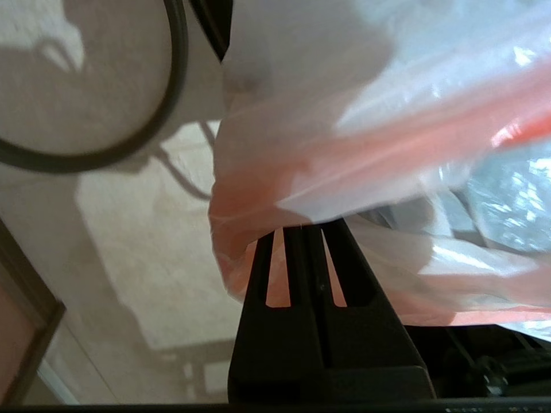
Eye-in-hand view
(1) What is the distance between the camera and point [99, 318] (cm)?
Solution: around 48.3 centimetres
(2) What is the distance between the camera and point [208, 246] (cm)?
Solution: around 46.1 centimetres
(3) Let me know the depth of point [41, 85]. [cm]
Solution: around 34.0 centimetres
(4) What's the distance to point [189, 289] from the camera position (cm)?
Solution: around 47.9 centimetres
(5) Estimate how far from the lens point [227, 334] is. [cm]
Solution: around 52.7 centimetres
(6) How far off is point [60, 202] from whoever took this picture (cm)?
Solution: around 39.8 centimetres
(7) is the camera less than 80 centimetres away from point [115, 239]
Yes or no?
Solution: yes
